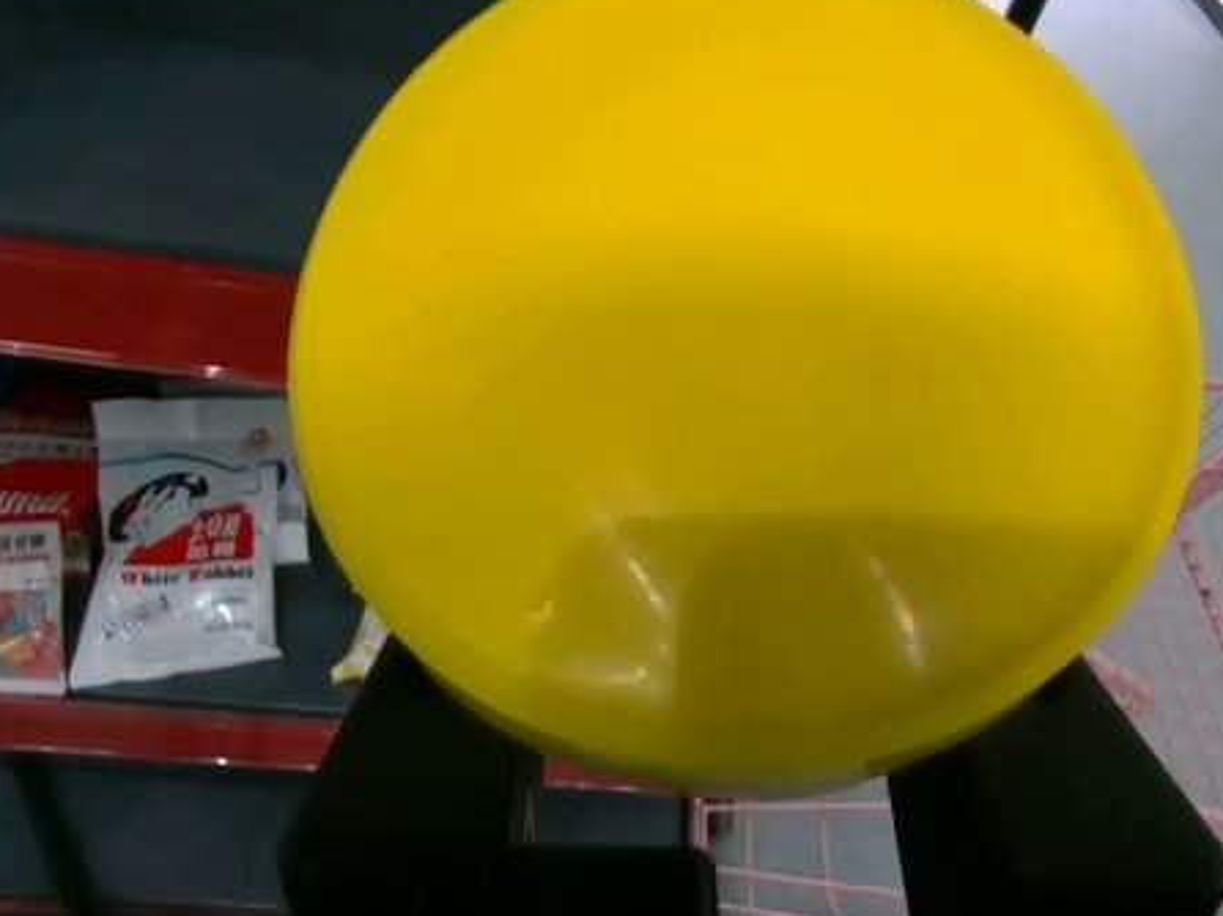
If the image were flipped left-to-right, on which side of the yellow lid would the white packet at <179, 612> be, right or left?
=> Right
On a mirror-reversed display of this view, which side of the yellow lid would the white packet at <179, 612> show up on, right or left?
=> Right
Ranking the objects by how close they appear to the image's bottom edge, closest first, does the white packet at <179, 612> rank above the yellow lid?
=> Yes
Using top-left origin pixel coordinates, which of the white packet at <179, 612> or the yellow lid has the maximum vertical coordinate?
=> The white packet
In a camera frame with z pointing forward, is the z-offset from the yellow lid to the white packet at <179, 612> positive or negative?
=> Positive
